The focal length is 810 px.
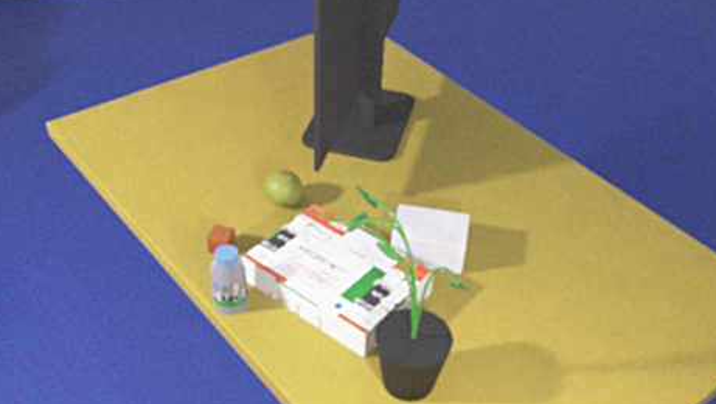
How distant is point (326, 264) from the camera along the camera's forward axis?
45.49 inches

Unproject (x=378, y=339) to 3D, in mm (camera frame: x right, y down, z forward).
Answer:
(25, 171, 999)

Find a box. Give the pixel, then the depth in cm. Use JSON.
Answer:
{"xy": [432, 236], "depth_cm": 119.6}

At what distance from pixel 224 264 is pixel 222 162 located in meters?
0.356

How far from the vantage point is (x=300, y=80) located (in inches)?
63.69

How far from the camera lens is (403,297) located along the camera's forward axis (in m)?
1.111

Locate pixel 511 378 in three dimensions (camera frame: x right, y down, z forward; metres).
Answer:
(0.206, 0.236, 1.069)

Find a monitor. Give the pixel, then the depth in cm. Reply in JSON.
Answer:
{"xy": [359, 25], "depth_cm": 133.4}

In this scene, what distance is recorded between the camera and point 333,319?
1.091 meters

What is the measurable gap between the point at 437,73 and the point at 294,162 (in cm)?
41.0

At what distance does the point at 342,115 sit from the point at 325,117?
11.6 centimetres

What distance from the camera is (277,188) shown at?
1286 millimetres

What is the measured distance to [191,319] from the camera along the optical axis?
90.19 inches

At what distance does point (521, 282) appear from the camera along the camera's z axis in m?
1.210

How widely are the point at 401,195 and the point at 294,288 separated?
0.316 metres

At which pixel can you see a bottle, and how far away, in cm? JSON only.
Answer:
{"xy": [229, 282], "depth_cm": 109.7}

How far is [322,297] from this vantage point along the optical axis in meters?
1.106
